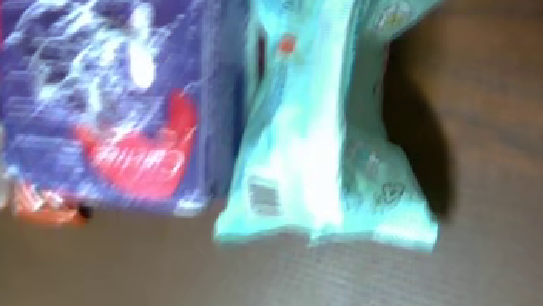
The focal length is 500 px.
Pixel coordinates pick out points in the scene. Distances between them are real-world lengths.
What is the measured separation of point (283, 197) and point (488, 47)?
90 mm

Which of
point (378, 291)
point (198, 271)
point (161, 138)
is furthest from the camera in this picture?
point (198, 271)

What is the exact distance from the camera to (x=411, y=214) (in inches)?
7.13

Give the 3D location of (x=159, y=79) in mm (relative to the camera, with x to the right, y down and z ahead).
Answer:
(-41, -26, 181)

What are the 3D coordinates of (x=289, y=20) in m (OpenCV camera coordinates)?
(0.005, -0.042, 0.166)

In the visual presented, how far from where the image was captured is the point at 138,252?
0.27m

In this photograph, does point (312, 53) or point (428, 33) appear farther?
point (428, 33)

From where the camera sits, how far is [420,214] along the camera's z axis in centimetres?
18.2

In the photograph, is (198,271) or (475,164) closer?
(475,164)

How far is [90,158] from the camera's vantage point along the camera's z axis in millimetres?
200

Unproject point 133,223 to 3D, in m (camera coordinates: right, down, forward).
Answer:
(-0.077, 0.039, 0.270)

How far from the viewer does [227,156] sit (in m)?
0.19

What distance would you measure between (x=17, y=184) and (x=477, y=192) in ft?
0.78

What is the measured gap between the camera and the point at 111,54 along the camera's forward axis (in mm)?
188

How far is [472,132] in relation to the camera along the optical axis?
0.19m

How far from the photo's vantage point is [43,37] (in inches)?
7.98

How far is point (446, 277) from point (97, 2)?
0.17m

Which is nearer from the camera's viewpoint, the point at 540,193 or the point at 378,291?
the point at 540,193

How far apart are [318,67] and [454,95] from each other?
0.210 feet

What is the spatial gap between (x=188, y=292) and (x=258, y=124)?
123mm

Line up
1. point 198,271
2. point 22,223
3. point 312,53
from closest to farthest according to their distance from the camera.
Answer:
1. point 312,53
2. point 198,271
3. point 22,223

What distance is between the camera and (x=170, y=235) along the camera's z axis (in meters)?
0.26

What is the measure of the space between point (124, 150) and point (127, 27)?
46mm
